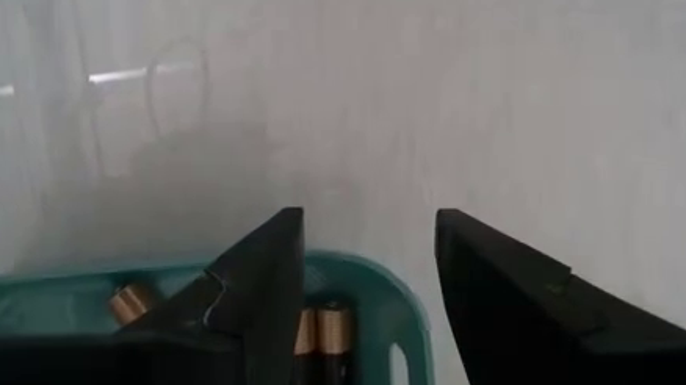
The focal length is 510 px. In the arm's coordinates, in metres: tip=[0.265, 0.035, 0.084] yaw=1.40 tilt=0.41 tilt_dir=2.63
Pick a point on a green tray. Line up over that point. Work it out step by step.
Green tray: pixel (52, 307)
Where the gripper would land: (315, 194)
Error right in the image ≈ -0.095 m
Error up in the image ≈ -0.040 m
Image right, in the arm's axes = (cos(yaw), sin(yaw)) = (cos(1.40), sin(1.40)) = (0.170, 0.985)
Image up, in the arm's axes = (-sin(yaw), cos(yaw)) = (-0.985, 0.170)
Move = error right * image right + error up * image up = -0.095 * (0.170, 0.985) + (-0.040) * (-0.985, 0.170) = (0.023, -0.100) m
New position = tip + move = (0.265, 0.035) + (0.023, -0.100) = (0.288, -0.065) m
Distance to move = sqrt(0.023^2 + (-0.100)^2) = 0.103 m
Lined up to begin with (within 0.02 m)? 0.103 >= 0.02, so no
